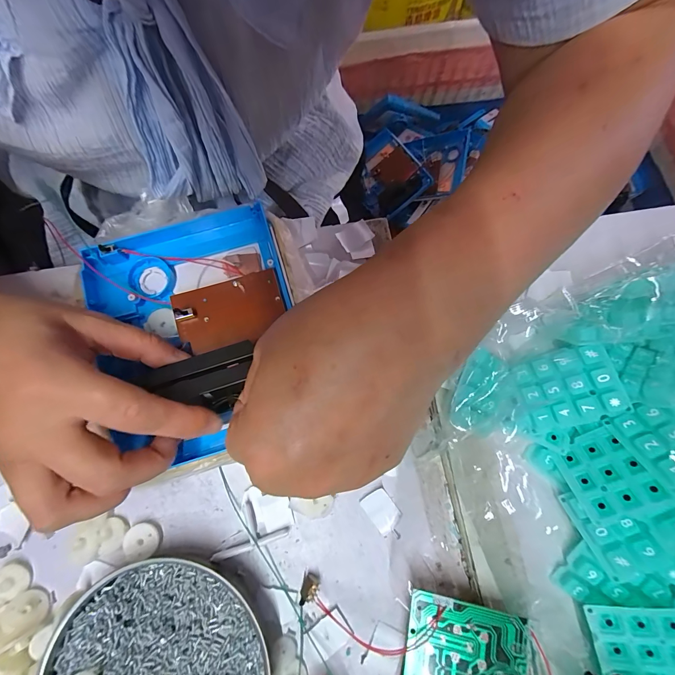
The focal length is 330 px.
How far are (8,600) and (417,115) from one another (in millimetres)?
1001

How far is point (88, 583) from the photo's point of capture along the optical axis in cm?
22.1

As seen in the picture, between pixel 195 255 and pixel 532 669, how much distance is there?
0.339 m

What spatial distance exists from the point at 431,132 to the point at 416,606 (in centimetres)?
89.9

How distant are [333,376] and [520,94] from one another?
19.1 centimetres

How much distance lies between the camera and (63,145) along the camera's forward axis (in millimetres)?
203

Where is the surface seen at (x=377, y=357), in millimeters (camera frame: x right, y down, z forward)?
(14, 7, 115)

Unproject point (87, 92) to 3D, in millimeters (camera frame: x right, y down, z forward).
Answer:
(-139, -136, 186)

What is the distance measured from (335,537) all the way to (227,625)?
3.48 inches

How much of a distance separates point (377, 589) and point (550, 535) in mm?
125

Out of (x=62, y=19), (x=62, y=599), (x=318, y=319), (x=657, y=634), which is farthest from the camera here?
(x=62, y=599)

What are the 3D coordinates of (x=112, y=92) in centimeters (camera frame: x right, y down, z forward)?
(-12.7, -13.7, 18.8)

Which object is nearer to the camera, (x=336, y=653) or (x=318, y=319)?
(x=318, y=319)

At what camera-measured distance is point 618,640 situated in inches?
7.32

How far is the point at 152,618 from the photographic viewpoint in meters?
0.211

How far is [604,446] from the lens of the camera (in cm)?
21.2

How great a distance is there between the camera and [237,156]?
9.08 inches

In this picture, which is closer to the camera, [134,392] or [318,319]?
[318,319]

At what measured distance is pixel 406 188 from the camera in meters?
0.683

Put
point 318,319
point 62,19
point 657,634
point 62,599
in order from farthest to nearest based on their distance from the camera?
point 62,599 > point 657,634 > point 62,19 > point 318,319

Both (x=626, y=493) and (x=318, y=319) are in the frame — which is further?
(x=626, y=493)

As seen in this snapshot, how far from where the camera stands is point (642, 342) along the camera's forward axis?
0.748ft

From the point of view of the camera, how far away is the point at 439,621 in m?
0.200
